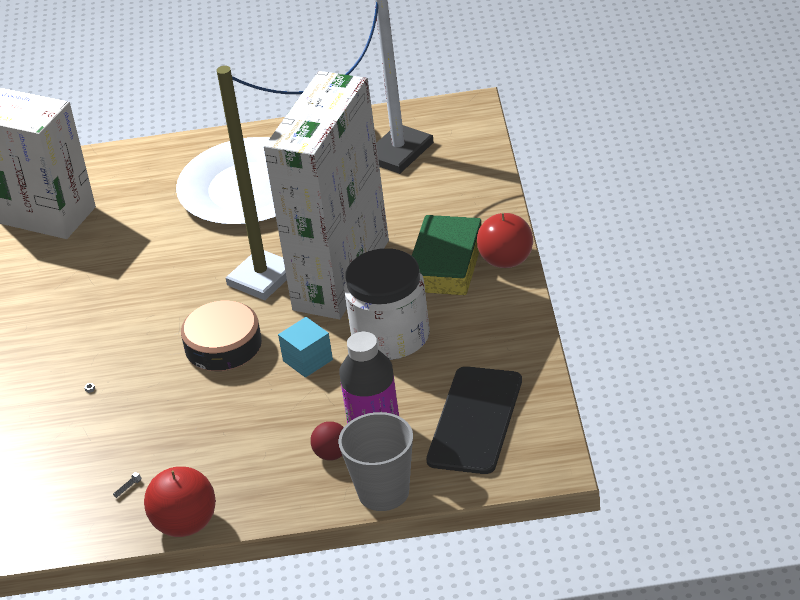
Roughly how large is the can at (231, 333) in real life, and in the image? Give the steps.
True span ≈ 8.4 cm
Edge pixels: (183, 344), (259, 327)
Apparent span = √((259 − 183)² + (344 − 327)²) = 78 px
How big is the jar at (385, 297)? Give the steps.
True span ≈ 11.9 cm
Edge pixels: (378, 249), (394, 358)
Apparent span = √((394 − 378)² + (358 − 249)²) = 110 px
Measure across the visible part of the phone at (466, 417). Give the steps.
True span ≈ 7.2 cm
Edge pixels: (443, 410), (506, 429)
Apparent span = √((506 − 443)² + (429 − 410)²) = 66 px
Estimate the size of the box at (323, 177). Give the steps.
True span ≈ 26.0 cm
Edge pixels: (311, 81), (342, 315)
Apparent span = √((342 − 311)² + (315 − 81)²) = 236 px
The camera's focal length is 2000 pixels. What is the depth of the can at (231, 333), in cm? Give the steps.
Depth = focal length × true span ÷ apparent span = 2000 × 8.4 ÷ 78 = 215.4 cm
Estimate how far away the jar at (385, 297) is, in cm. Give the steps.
Depth = focal length × true span ÷ apparent span = 2000 × 11.9 ÷ 110 = 216.4 cm
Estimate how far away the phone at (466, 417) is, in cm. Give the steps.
Depth = focal length × true span ÷ apparent span = 2000 × 7.2 ÷ 66 = 218.2 cm
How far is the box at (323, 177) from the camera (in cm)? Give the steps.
Depth = focal length × true span ÷ apparent span = 2000 × 26.0 ÷ 236 = 220.3 cm
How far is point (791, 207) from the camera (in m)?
3.42
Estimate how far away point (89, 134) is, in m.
3.80
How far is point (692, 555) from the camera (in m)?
2.85
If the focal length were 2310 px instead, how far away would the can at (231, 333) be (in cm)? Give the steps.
Depth = focal length × true span ÷ apparent span = 2310 × 8.4 ÷ 78 = 248.8 cm
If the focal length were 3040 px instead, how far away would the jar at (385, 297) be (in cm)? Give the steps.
Depth = focal length × true span ÷ apparent span = 3040 × 11.9 ÷ 110 = 328.9 cm
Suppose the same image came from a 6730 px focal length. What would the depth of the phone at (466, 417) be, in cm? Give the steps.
Depth = focal length × true span ÷ apparent span = 6730 × 7.2 ÷ 66 = 734.2 cm
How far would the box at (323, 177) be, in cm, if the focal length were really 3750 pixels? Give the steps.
Depth = focal length × true span ÷ apparent span = 3750 × 26.0 ÷ 236 = 413.1 cm
